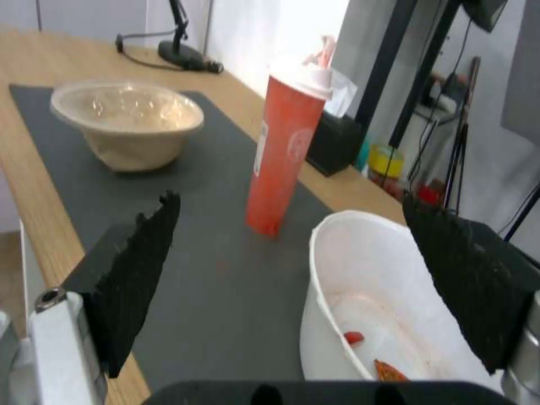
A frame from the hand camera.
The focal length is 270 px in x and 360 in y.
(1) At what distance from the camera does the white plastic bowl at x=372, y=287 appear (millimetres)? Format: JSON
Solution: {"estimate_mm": 365}
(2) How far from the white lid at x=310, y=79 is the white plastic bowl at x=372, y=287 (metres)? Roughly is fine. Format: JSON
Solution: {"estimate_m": 0.22}
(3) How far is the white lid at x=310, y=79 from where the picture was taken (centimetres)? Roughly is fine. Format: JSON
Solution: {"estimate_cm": 32}
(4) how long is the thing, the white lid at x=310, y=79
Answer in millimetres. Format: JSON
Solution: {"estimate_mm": 74}
